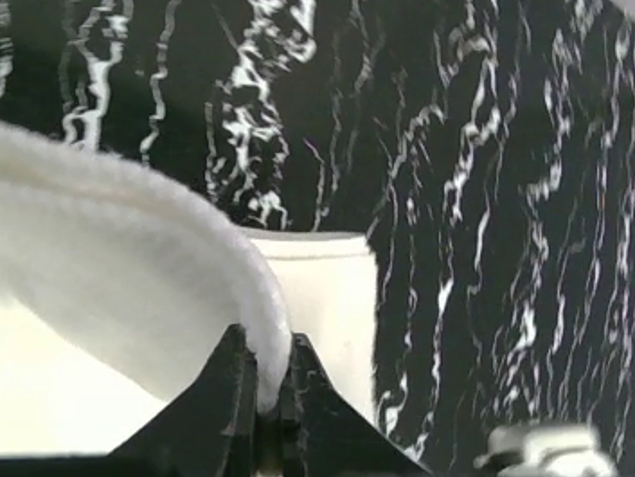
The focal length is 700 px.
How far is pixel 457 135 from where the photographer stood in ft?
1.922

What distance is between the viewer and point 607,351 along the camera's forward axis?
2.470 ft

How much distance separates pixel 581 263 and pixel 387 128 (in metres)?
0.301

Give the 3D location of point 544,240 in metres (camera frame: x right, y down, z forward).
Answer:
(0.213, 0.002, 0.672)

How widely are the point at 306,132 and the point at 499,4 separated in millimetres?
251

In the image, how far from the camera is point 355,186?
512mm

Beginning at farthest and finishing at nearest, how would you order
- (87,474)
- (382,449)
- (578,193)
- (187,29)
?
1. (578,193)
2. (187,29)
3. (382,449)
4. (87,474)

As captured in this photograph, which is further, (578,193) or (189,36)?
(578,193)

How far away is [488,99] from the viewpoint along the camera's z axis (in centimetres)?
61.2

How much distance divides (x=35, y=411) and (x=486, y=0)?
1.601 ft

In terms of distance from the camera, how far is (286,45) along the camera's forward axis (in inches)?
18.46

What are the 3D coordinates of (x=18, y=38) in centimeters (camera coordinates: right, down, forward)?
(-15.4, -10.3, 35.5)

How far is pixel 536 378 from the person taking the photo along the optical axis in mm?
669

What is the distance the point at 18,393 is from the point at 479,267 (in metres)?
0.403

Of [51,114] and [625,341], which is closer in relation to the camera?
[51,114]

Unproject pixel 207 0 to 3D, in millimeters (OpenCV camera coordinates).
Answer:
(-67, -145, 429)

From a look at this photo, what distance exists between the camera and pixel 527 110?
0.650 m

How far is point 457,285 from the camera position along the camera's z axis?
0.590 meters

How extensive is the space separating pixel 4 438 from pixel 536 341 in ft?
1.626

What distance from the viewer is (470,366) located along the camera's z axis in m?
0.603

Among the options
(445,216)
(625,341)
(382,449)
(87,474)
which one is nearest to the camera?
(87,474)

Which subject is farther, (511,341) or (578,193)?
(578,193)

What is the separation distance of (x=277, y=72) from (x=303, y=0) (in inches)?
2.19
